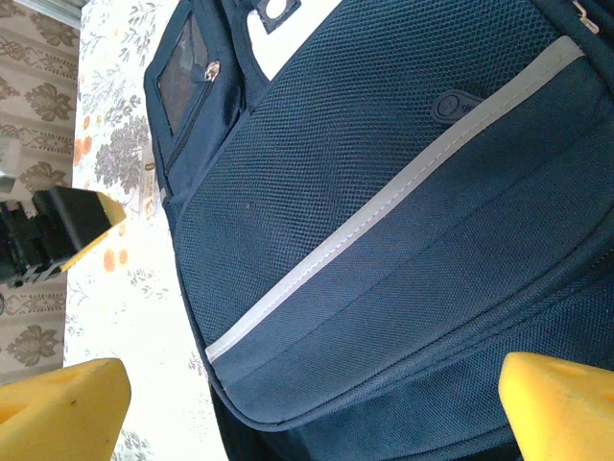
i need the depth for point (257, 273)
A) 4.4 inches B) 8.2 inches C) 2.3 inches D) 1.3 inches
B
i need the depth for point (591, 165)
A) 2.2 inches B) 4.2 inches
B
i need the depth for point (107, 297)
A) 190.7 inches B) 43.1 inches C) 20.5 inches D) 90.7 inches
C
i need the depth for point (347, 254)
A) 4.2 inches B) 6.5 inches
B
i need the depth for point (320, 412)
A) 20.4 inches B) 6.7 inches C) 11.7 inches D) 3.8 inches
B
